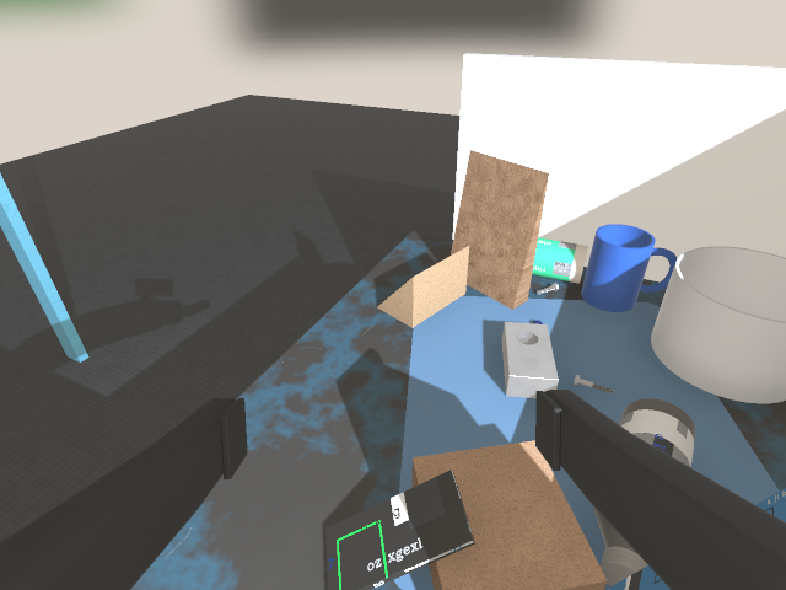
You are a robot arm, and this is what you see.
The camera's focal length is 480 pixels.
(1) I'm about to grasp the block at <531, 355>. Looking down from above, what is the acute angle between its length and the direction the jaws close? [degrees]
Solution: Around 81 degrees.
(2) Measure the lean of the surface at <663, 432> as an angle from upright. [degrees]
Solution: Around 86 degrees.
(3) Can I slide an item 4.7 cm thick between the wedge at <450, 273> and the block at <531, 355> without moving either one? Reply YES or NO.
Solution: YES.
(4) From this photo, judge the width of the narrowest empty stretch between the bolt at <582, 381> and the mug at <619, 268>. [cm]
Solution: Around 15.1 cm.
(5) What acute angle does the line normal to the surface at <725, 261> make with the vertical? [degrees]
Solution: Around 90 degrees.
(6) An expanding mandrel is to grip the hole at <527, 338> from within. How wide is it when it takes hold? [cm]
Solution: Around 2.4 cm.
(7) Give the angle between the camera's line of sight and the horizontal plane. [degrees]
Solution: Around 34 degrees.
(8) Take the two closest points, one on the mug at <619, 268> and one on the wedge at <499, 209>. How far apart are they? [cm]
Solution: Around 7.7 cm.
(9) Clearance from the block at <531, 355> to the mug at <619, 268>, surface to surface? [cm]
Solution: Around 11.5 cm.
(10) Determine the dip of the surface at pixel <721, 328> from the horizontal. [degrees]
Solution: Around 90 degrees.
